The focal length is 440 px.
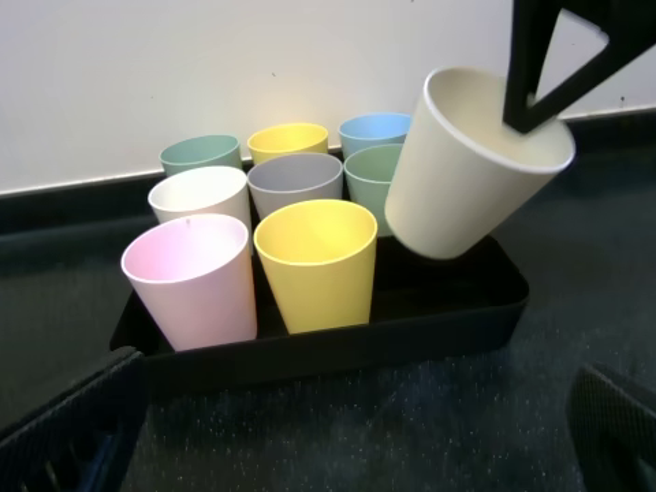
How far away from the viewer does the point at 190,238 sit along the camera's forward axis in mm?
288

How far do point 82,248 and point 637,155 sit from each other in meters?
0.625

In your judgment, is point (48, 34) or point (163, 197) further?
point (48, 34)

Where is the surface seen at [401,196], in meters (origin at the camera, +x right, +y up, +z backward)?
(0.039, 0.026, -0.233)

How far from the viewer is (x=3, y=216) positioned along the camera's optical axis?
0.473 m

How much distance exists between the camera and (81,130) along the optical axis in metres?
0.444

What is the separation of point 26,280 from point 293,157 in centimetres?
27.4

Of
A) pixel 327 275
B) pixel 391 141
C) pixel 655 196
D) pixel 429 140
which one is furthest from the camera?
pixel 655 196

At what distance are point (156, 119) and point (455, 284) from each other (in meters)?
0.330

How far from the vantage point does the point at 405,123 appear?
428mm

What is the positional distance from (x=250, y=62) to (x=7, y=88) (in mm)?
230

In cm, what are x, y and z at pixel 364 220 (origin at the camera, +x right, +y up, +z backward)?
(2.2, 1.6, -27.3)

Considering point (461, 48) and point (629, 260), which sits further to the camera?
point (461, 48)

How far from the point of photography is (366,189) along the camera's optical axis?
0.324m

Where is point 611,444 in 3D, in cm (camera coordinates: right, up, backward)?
(4.9, -3.4, -7.5)

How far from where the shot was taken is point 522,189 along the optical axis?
0.643ft

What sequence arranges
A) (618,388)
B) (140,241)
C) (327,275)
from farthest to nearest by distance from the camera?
(140,241), (327,275), (618,388)

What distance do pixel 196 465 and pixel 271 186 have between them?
211 millimetres

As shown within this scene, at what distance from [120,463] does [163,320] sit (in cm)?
17.0

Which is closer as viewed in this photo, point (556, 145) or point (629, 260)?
point (556, 145)

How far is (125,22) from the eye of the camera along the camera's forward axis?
0.401 m

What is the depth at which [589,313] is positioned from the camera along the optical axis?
0.303m

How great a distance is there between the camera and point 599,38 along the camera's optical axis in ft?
1.499
